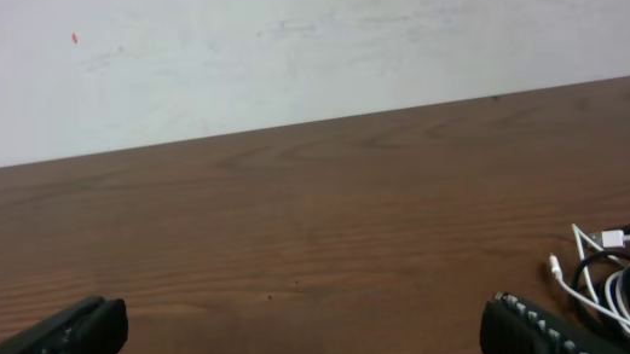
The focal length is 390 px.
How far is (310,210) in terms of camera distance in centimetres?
41.6

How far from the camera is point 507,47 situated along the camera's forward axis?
2.013 ft

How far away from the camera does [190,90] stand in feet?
1.84

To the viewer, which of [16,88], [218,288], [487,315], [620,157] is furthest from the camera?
[16,88]

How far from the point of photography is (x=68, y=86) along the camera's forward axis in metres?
0.53

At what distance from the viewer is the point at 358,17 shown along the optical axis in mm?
556

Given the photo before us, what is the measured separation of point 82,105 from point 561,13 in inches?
28.44

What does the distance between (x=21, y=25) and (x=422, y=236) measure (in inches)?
21.70

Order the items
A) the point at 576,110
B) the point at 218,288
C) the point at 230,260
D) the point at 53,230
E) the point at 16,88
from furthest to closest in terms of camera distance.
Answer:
the point at 576,110
the point at 16,88
the point at 53,230
the point at 230,260
the point at 218,288

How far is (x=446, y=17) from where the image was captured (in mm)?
576

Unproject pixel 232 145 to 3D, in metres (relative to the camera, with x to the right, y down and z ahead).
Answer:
(-0.119, -0.046, 0.570)

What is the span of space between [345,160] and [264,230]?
16.1cm

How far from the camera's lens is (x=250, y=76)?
56.6 cm

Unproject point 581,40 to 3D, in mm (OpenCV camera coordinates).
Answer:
(423, -217, 629)

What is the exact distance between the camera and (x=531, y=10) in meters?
0.59

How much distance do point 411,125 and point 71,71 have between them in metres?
0.48

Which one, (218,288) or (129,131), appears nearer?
(218,288)

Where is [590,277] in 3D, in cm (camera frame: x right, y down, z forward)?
(21.7, 7.9, 31.0)

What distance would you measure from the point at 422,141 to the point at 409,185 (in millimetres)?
111

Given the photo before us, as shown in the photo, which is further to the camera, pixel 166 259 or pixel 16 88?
pixel 16 88

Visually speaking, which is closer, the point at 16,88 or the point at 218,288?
the point at 218,288

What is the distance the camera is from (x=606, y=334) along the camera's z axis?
0.26m

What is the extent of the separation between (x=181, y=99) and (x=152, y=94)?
0.04 meters
